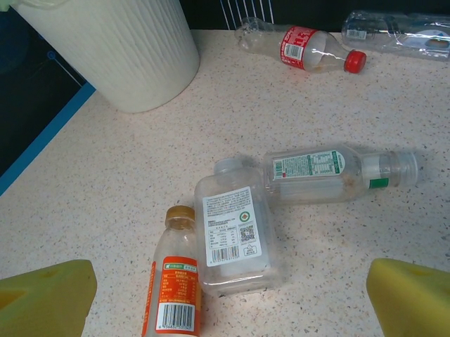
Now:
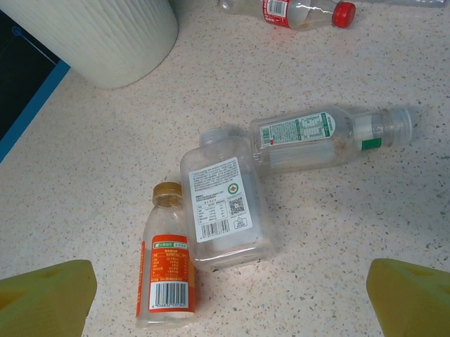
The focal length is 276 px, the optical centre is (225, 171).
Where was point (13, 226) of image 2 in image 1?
[24, 237]
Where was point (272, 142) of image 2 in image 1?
[284, 175]
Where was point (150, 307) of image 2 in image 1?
[157, 328]
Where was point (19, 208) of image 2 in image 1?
[33, 219]
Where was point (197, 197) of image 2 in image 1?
[209, 222]
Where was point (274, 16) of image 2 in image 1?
[290, 58]
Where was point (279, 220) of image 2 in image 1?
[287, 250]
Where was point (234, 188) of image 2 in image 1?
[246, 216]
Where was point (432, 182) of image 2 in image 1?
[437, 224]
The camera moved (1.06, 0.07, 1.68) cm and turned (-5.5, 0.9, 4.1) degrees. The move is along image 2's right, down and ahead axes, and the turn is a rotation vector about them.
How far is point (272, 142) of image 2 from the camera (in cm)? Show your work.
In image 1: (284, 175)
Lens distortion: small
Without the rotation = (284, 175) rotated by (5.5, -0.9, -4.1) degrees = (279, 144)
Parallax in x = 279 - 272 = 7 px, too small to triangulate
Estimated depth ≈ 29.3 cm
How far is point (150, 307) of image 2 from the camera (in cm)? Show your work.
In image 1: (157, 328)
Lens distortion: small
Without the rotation = (157, 328) rotated by (5.5, -0.9, -4.1) degrees = (166, 299)
Parallax in x = 166 - 150 = 16 px
Pixels from centre = 166 - 225 = -59 px
Depth = (focal length * move right - pixels from centre * move ahead) / parallax = (276 * 1.06 - (-59) * 1.68) / 16 = (292.56 - (-99.12)) / 16 = 391.68 / 16 = 24.5 cm
